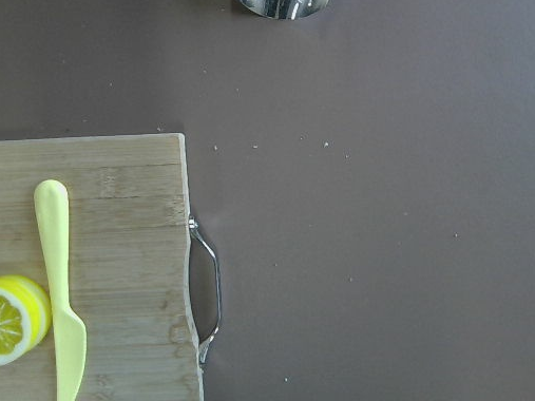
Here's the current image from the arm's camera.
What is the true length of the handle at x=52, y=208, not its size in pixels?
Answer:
9.3 centimetres
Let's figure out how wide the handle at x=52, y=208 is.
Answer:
1.7 centimetres
